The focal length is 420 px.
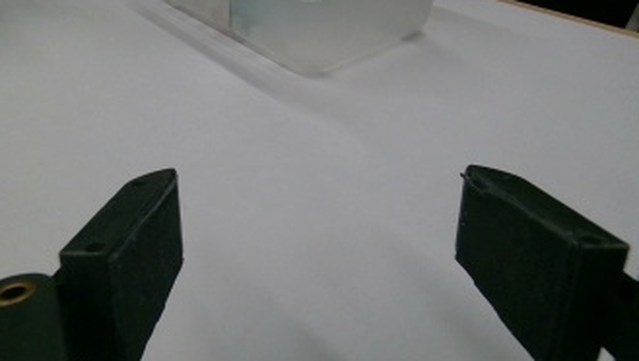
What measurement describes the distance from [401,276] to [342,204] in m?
0.042

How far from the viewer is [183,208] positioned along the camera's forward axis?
0.181 meters

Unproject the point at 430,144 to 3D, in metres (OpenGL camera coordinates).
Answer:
(0.057, 0.019, -0.226)

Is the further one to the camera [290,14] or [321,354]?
[290,14]

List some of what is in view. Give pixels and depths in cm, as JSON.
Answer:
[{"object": "bin", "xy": [331, 10], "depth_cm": 23.8}]

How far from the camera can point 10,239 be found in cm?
16.2

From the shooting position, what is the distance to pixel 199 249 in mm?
166

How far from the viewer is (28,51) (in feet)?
0.937

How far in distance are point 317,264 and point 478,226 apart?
0.269 ft

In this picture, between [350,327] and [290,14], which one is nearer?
[350,327]

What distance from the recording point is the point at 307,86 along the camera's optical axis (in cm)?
26.4

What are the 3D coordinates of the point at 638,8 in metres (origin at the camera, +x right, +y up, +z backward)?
(0.978, 0.532, -1.360)

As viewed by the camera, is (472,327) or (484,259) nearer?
(484,259)

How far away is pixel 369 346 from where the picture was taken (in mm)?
141

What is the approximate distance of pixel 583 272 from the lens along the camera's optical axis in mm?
70

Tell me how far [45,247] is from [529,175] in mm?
217

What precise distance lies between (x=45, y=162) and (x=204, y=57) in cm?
13.2

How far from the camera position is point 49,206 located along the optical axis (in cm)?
17.7
